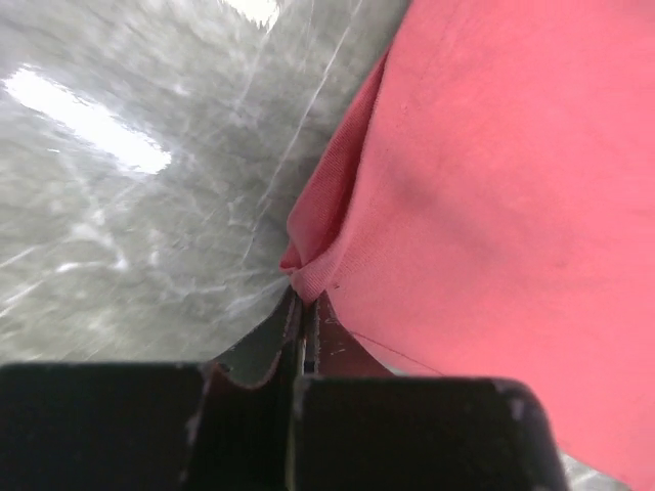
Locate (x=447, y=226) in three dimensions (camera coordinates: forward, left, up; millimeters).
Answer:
(173, -53, 9)

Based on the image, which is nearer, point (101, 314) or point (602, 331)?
point (101, 314)

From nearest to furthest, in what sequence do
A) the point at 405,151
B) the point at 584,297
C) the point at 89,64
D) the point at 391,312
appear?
1. the point at 89,64
2. the point at 405,151
3. the point at 391,312
4. the point at 584,297

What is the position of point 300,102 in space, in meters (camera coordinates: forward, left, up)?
(0.143, 0.009, 0.052)

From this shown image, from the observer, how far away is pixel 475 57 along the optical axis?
0.149 m

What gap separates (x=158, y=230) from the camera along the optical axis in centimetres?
15.0

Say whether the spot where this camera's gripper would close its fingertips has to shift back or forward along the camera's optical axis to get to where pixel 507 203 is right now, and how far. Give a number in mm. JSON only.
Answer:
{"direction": "forward", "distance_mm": 27}

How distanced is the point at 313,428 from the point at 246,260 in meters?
0.136

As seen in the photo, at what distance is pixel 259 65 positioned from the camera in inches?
5.33

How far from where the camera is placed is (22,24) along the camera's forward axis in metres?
0.117

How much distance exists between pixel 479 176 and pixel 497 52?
0.155ft

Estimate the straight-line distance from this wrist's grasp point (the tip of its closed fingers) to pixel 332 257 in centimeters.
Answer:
1.8

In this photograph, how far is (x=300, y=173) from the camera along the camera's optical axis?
0.154 m

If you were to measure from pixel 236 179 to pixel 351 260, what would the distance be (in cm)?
5.7

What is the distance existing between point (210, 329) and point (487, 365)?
5.71 inches

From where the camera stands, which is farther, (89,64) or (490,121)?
(490,121)

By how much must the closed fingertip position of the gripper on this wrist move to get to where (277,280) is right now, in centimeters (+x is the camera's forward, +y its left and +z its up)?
(2.1, 1.5, 0.4)

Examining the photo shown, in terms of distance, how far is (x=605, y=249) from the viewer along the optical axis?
0.664 feet

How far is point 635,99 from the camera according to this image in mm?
171

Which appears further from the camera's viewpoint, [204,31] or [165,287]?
[165,287]

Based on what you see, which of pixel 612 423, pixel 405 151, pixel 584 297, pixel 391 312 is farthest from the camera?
pixel 612 423

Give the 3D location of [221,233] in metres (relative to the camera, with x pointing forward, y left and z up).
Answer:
(0.156, 0.041, 0.006)

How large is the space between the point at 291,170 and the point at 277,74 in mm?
34

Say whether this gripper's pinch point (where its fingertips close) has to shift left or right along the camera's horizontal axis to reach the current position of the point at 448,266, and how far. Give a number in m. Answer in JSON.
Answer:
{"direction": "right", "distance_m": 0.062}

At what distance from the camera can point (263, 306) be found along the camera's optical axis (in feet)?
0.569

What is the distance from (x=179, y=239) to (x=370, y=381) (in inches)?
5.31

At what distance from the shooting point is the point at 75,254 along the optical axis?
14.7 cm
